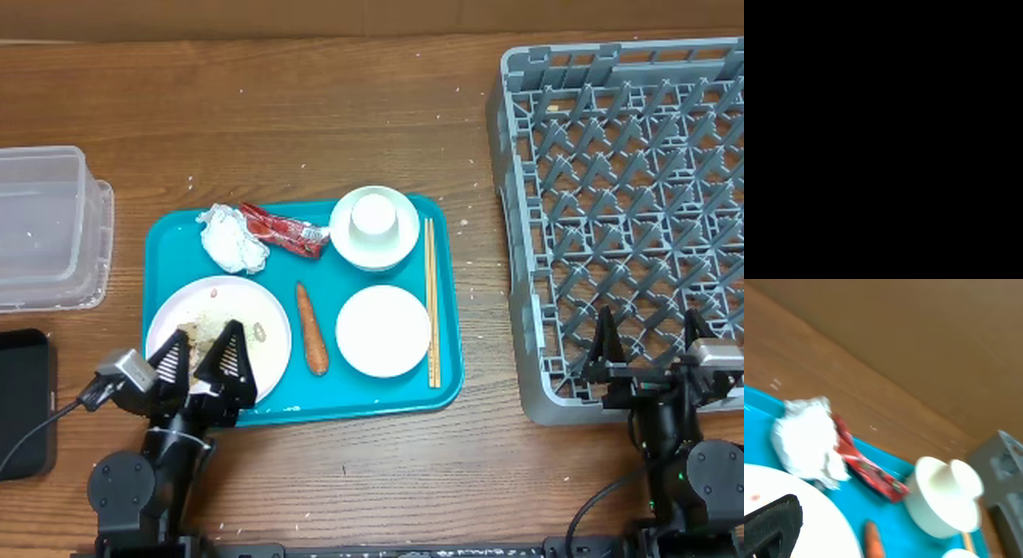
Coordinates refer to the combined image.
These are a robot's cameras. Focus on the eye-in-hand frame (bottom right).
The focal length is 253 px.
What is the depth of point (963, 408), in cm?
70.9
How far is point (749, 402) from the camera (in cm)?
28.4
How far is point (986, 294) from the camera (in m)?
0.532
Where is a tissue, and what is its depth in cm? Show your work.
Pixel: (807, 437)
Opposite edges: (776, 453), (839, 437)
Size in pixels = sqrt((839 - 776)^2 + (453 - 437)^2) = 65 px
Actual size ≈ 6.8 cm
Distance from the camera = focal length * actual size / size in pixels = 253 * 6.8 / 65 = 26.5 cm
